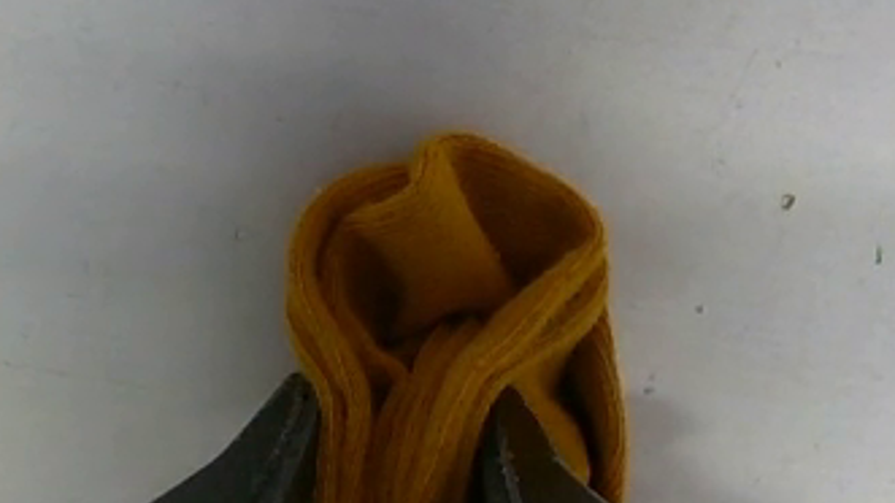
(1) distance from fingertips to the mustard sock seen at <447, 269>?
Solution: 0.020 m
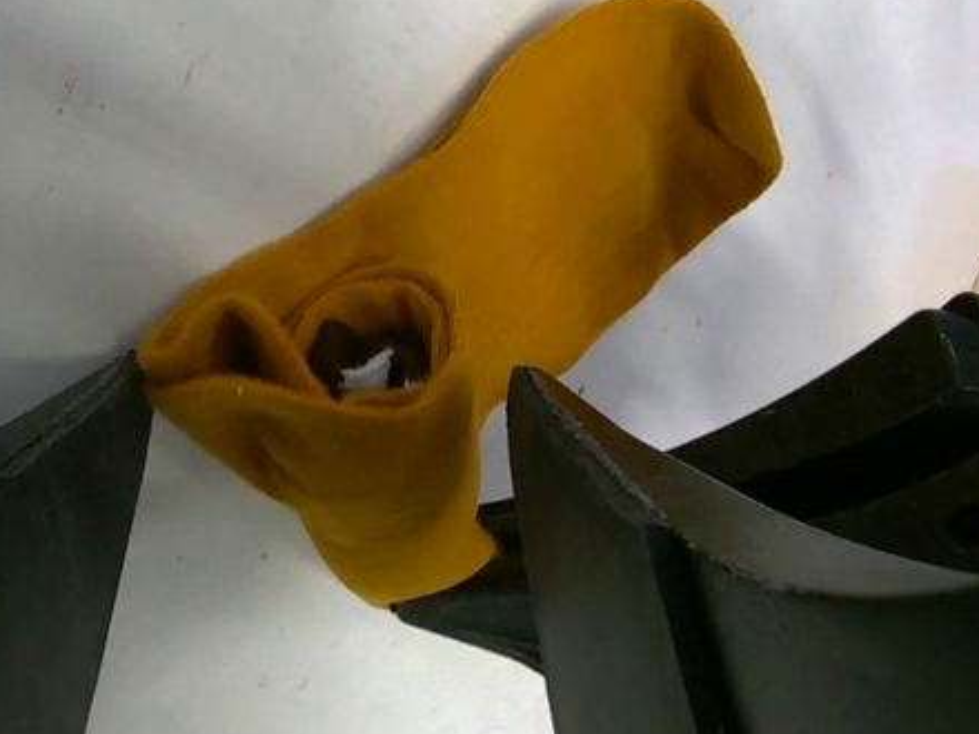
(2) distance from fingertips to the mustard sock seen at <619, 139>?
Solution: 0.104 m
